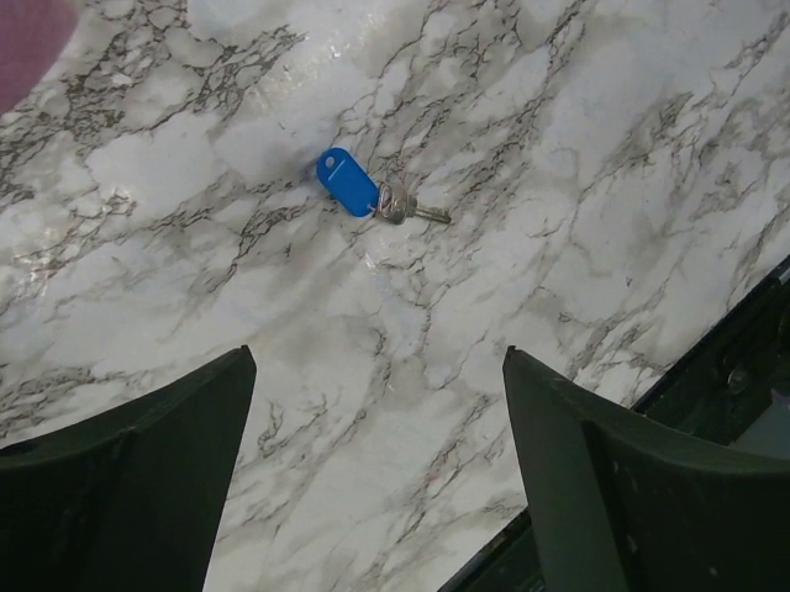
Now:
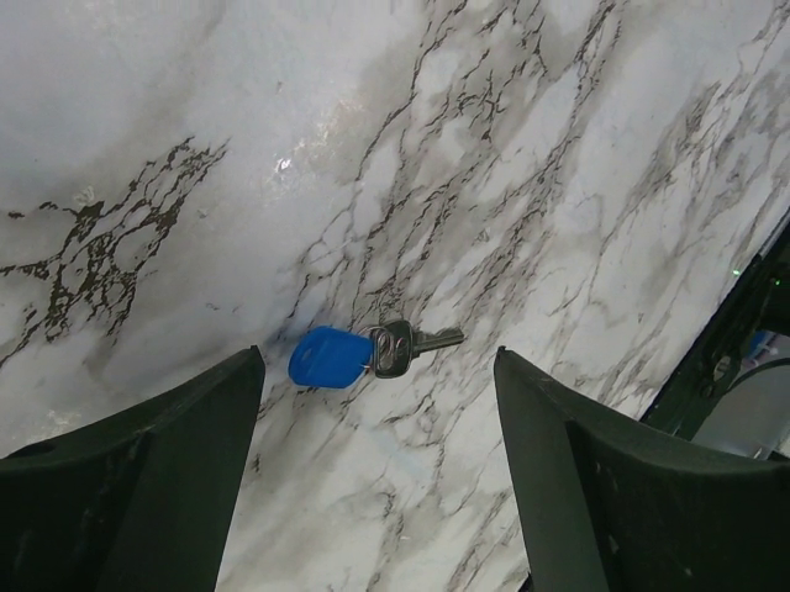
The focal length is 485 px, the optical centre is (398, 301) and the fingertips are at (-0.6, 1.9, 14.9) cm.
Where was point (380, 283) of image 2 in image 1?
[389, 152]
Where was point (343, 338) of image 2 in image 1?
[357, 169]
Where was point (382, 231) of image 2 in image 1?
[393, 116]
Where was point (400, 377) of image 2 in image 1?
[396, 227]
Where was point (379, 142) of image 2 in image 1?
[396, 58]
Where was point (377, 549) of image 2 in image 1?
[366, 383]
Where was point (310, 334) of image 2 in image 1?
[333, 149]
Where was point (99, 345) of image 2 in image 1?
[217, 125]
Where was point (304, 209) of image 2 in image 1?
[344, 85]
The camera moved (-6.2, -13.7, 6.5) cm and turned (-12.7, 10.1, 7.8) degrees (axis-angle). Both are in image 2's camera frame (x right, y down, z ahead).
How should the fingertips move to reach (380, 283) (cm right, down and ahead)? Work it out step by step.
In image 1: (389, 152)
Lens distortion: small
With the camera's turn undone = (389, 152) rotated by (12.7, -10.1, -7.8) degrees = (266, 27)
Shift in y = 27 − 283 = -256 px
Pixels from centre = 27 − 301 = -274 px
Depth = (focal length × move down − pixels from centre × move ahead) ÷ shift = (485 × (-13.7) − (-274) × 6.5) ÷ (-256) = (-6644.5 − (-1781)) ÷ (-256) = -4863.5 ÷ (-256) = 19.0 cm
Right of the camera = (x − centre x) × depth ÷ focal length = (380 − 398) × 19.0 ÷ 485 = -0.7 cm
Down from the camera = (y − centre y) × depth ÷ focal length = (283 − 301) × 19.0 ÷ 485 = -0.7 cm
Offset = (right, down, depth) − fingertips = (-0.7, -0.7, 19.0) − (-0.6, 1.9, 14.9) = (-0.1, -2.6, 4.1) cm
Between the fingers? no
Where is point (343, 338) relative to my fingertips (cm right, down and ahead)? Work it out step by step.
In image 1: (357, 169)
Lens distortion: small
With the camera's turn undone = (357, 169) rotated by (12.7, -10.1, -7.8) degrees = (232, 51)
Shift in y = 51 − 338 = -287 px
Pixels from centre = 51 − 301 = -250 px
Depth = (focal length × move down − pixels from centre × move ahead) ÷ shift = (485 × (-13.7) − (-250) × 6.5) ÷ (-287) = (-6644.5 − (-1625)) ÷ (-287) = -5019.5 ÷ (-287) = 17.5 cm
Right of the camera = (x − centre x) × depth ÷ focal length = (343 − 398) × 17.5 ÷ 485 = -2.0 cm
Down from the camera = (y − centre y) × depth ÷ focal length = (338 − 301) × 17.5 ÷ 485 = 1.3 cm
Offset = (right, down, depth) − fingertips = (-2.0, 1.3, 17.5) − (-0.6, 1.9, 14.9) = (-1.4, -0.6, 2.6) cm
Between the fingers? no
